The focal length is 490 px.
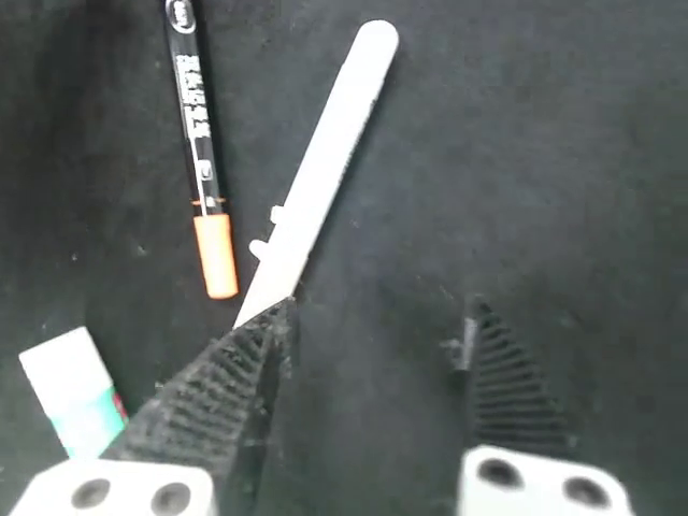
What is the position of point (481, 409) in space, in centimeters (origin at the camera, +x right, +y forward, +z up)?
(2.7, 9.2, -3.0)

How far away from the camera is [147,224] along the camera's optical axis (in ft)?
0.54

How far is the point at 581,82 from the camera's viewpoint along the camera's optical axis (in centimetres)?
15.1

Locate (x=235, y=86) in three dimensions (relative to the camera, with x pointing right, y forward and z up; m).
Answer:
(-0.033, 0.158, 0.053)

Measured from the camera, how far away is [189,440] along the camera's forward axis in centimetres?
8.7

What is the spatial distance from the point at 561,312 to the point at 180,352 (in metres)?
0.13

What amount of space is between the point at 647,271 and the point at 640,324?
0.056 feet

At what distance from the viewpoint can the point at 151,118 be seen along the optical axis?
16.1 cm

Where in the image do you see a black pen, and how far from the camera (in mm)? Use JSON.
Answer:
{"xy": [199, 151], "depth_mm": 154}

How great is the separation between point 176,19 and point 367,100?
0.07m

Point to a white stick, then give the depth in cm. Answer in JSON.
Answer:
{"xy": [324, 161], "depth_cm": 14.8}

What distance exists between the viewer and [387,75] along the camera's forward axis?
0.15 metres

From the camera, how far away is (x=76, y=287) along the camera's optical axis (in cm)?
16.8

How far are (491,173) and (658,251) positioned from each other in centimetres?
5.8

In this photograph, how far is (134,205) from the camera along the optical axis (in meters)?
0.16

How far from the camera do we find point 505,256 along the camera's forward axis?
0.520 feet
